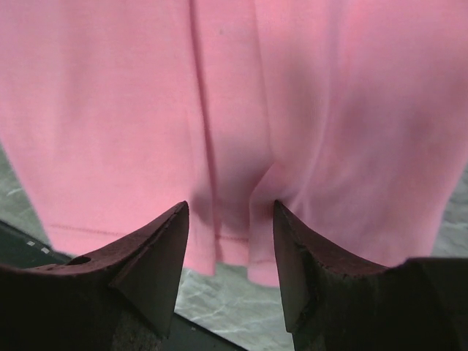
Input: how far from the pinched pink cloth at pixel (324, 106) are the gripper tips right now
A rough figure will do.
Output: The distance separating the pinched pink cloth at pixel (324, 106) from the fingertips is 0.07 m.
